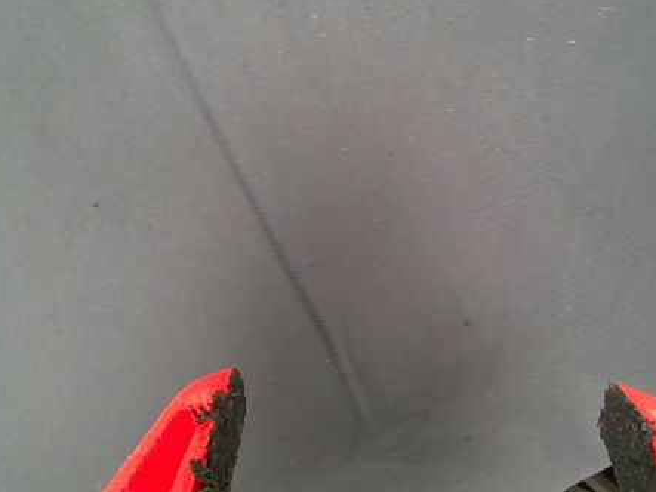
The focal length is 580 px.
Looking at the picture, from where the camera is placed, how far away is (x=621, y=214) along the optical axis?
0.203m

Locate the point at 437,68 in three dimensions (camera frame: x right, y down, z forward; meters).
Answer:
(0.036, -0.058, 0.189)

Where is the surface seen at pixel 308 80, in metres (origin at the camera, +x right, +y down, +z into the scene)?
(-0.006, -0.053, 0.186)

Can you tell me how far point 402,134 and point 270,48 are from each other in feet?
0.164

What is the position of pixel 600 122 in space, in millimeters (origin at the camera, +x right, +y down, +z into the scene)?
(96, -44, 197)

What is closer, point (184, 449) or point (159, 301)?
point (184, 449)

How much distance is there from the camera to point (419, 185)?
195 mm

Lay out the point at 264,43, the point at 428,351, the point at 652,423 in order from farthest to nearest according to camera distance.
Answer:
1. the point at 428,351
2. the point at 264,43
3. the point at 652,423

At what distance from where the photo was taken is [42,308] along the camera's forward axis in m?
0.192

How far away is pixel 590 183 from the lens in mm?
200

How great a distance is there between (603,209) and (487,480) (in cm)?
11.2

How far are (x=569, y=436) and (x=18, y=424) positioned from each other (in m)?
0.199

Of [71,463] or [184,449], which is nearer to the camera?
[184,449]

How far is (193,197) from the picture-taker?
0.621ft

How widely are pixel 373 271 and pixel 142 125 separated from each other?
0.088 m

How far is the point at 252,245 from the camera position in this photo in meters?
0.194

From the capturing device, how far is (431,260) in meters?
0.200

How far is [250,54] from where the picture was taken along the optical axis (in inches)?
7.21

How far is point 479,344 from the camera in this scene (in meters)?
0.207

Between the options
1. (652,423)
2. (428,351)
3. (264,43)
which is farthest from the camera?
(428,351)

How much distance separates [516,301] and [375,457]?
78 millimetres

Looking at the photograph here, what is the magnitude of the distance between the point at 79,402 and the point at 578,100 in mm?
199
